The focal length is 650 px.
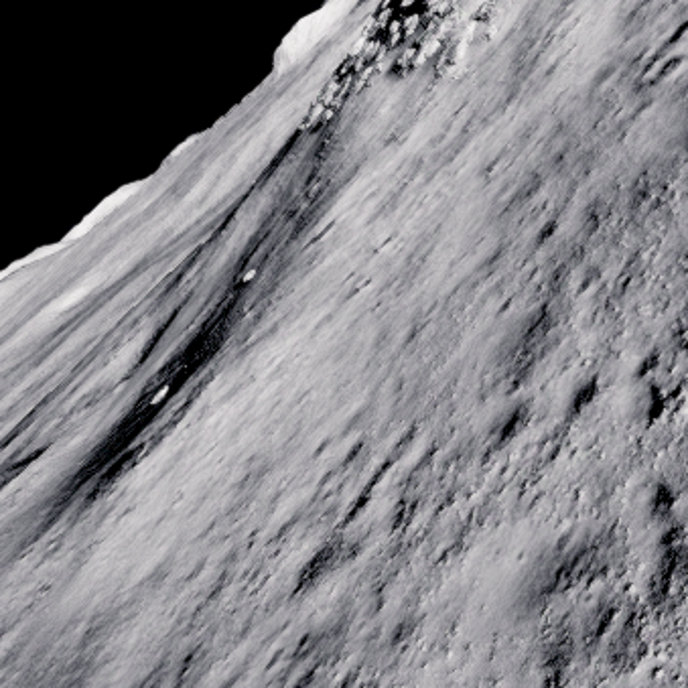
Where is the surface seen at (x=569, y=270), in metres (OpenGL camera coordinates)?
(3.81, 1.28, -10.65)

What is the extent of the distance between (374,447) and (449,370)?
1895 millimetres

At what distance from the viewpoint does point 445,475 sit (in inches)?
389

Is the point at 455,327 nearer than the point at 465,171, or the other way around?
the point at 455,327

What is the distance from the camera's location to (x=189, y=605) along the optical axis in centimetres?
1254

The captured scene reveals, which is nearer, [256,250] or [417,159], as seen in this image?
[417,159]

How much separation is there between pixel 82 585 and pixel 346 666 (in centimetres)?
937

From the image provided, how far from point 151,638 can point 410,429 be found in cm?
626

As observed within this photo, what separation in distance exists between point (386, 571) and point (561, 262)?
18.8 ft

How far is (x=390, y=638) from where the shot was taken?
8680 millimetres

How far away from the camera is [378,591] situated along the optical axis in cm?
940

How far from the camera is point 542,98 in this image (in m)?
15.2

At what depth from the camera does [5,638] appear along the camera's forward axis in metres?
17.0

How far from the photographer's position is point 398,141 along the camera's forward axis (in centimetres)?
2130

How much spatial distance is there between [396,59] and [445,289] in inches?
659

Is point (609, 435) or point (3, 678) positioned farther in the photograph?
point (3, 678)

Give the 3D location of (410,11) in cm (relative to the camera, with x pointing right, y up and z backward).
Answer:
(302, 1491, -2740)

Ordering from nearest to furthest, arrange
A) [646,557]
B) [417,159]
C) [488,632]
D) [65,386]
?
[646,557]
[488,632]
[417,159]
[65,386]

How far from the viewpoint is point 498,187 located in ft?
46.8

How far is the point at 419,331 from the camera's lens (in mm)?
12994

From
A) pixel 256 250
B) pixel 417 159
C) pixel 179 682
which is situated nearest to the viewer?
pixel 179 682

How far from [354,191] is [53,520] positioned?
13546mm

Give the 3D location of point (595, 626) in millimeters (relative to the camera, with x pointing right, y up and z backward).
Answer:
(2587, -2825, -6806)
